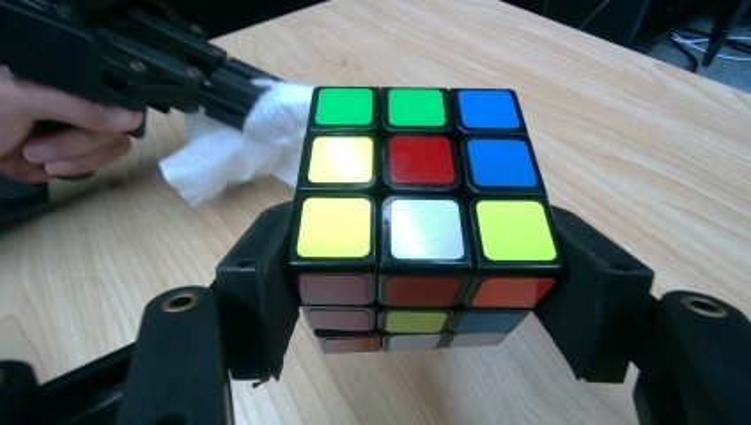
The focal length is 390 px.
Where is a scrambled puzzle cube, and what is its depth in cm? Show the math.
Position in the image: (425, 257)
Edge pixels: (293, 219), (549, 219)
Apparent span = 549 - 293 = 256 px
Physical span ≈ 4.8 cm
Depth = focal length * physical span / apparent span = 390 * 4.8 / 256 = 7.3 cm
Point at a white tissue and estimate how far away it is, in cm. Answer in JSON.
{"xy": [227, 154], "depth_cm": 19.5}
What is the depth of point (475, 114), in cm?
8.8
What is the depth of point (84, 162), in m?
0.209
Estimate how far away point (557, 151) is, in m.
0.252
